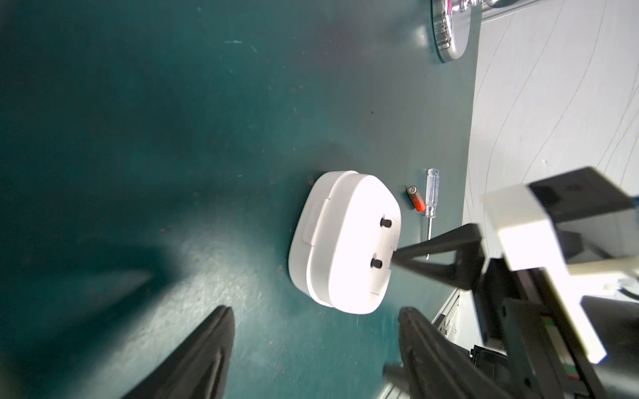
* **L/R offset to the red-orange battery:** Right by 12.9 cm
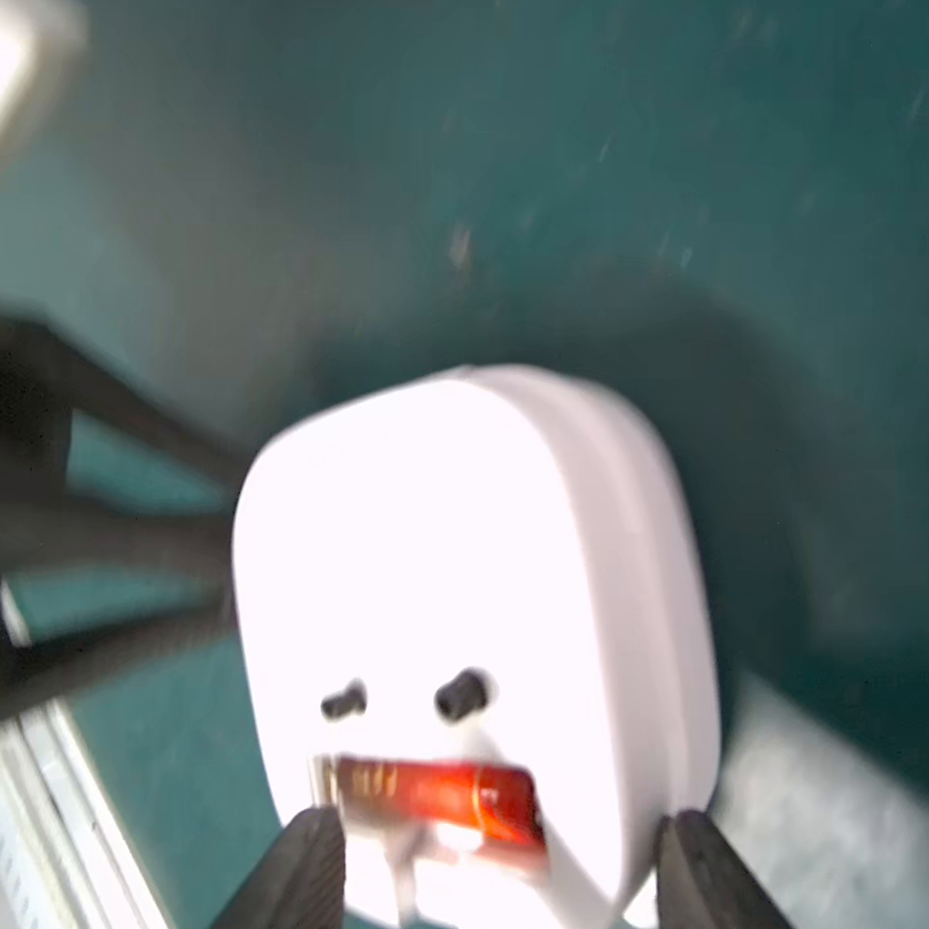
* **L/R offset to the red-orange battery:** Left by 0.4 cm
